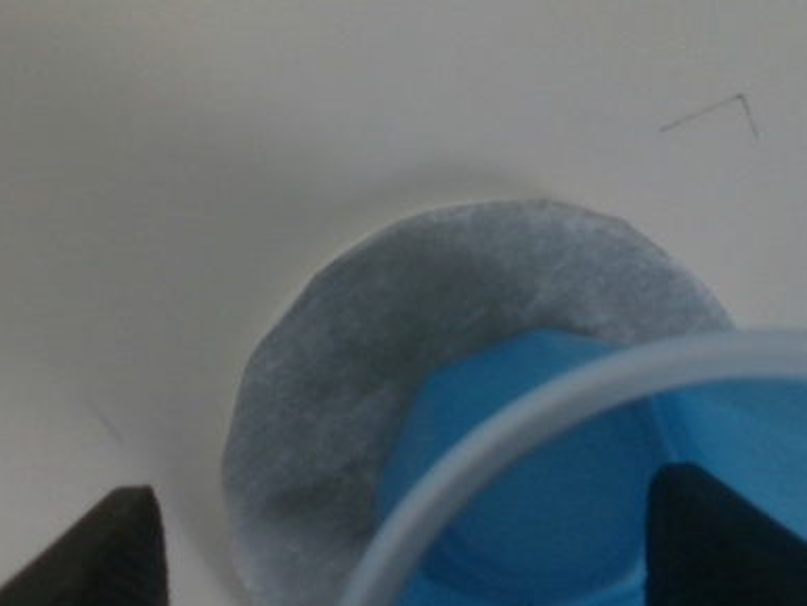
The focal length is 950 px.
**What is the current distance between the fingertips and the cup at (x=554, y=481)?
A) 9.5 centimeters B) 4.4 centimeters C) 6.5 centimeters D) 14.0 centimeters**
B

